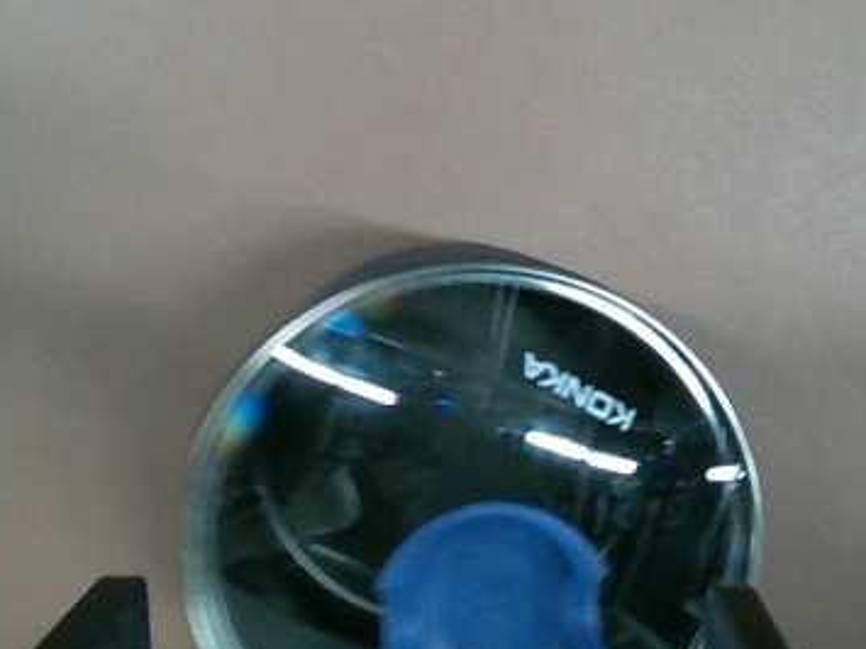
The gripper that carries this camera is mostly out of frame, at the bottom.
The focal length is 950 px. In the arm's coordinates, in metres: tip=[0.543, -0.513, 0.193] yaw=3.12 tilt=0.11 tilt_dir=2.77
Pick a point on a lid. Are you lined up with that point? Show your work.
Lid: pixel (457, 381)
Spot straight below the gripper: (412, 441)
Gap right in the picture ≈ 0.014 m
Gap up in the picture ≈ 0.018 m
Picture right, in the arm's axes = (cos(yaw), sin(yaw)) = (cos(3.12), sin(3.12)) = (-1.000, 0.022)
Picture up, in the arm's axes = (-sin(yaw), cos(yaw)) = (-0.022, -1.000)
Move = gap right × picture right + gap up × picture up = 0.014 × (-1.000, 0.022) + 0.018 × (-0.022, -1.000) = (-0.014, -0.018) m
Target = tip + move = (0.543, -0.513) + (-0.014, -0.018) = (0.529, -0.531) m
Distance to move = √((-0.014)² + (-0.018)²) = 0.023 m
Lined up (within 0.02 m)? 0.023 ≥ 0.02, so no
